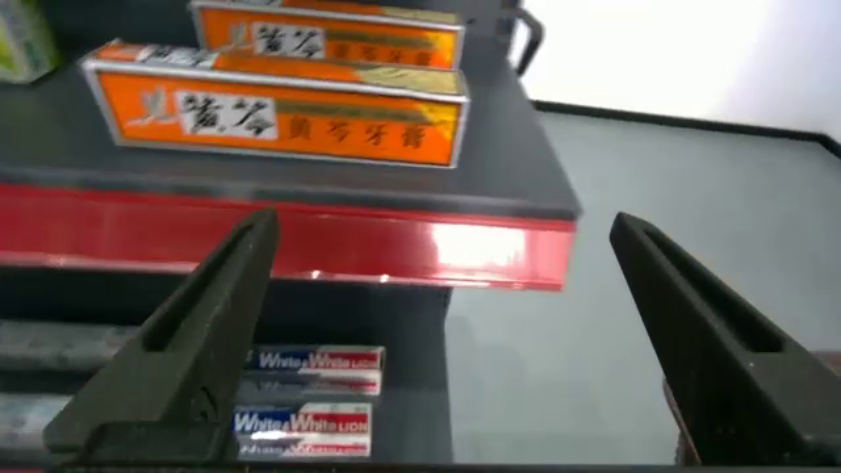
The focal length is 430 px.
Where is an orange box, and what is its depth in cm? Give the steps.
Pixel: (185, 97)
Endpoints: (94, 91), (465, 118)
Size in pixels = √((465 − 94)² + (118 − 91)²) = 372 px
True size ≈ 19.1 cm
Depth = focal length × true size ÷ size in pixels = 430 × 19.1 ÷ 372 = 22.1 cm
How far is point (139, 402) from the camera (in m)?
0.066
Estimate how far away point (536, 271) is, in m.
0.259
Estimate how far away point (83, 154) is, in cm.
23.3
